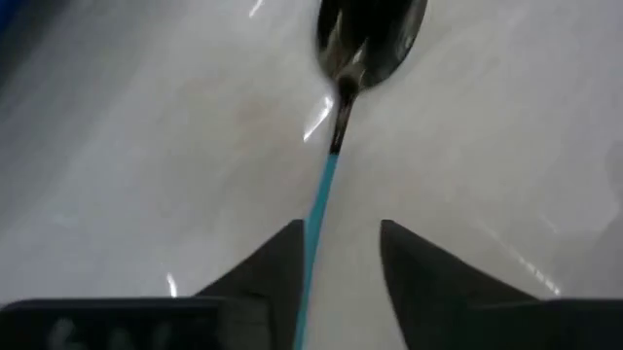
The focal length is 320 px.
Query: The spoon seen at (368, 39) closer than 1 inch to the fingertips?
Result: no
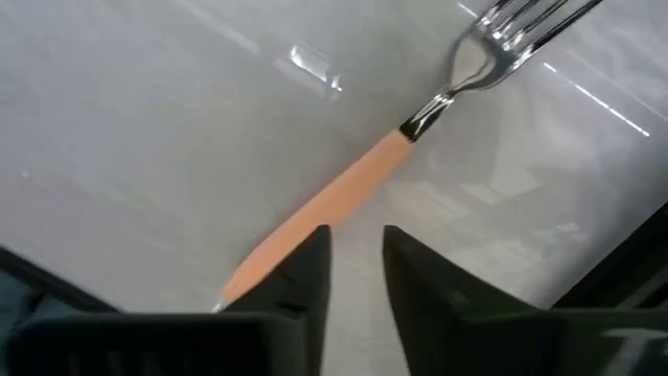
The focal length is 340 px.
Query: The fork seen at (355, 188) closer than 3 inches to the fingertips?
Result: yes
